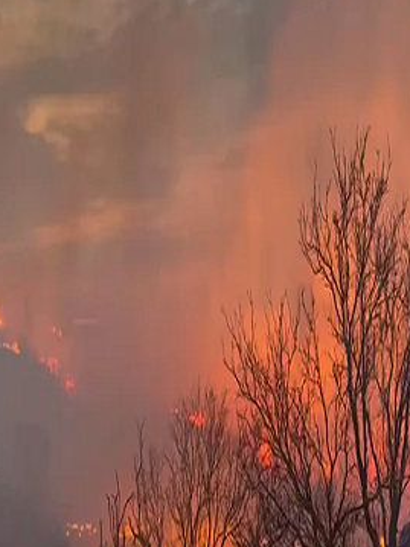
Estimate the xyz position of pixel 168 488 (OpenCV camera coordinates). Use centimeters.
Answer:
(-133, 790, 3765)

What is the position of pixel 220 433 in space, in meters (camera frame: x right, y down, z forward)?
(0.54, 5.76, 36.94)

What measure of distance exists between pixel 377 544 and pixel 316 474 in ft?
6.84

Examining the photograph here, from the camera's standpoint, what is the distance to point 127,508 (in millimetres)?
35629

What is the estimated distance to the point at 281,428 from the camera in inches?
811

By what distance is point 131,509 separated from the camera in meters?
39.5

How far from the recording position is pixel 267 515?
72.3 ft

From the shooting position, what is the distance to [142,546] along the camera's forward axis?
36.1 meters

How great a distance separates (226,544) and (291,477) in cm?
1734

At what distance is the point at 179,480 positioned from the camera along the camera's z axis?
37.1m

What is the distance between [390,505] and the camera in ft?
65.8

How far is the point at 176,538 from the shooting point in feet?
123

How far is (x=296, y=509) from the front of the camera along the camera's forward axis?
20726 millimetres

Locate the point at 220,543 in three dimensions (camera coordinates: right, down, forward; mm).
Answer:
(529, 9353, 35487)

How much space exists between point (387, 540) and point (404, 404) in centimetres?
263
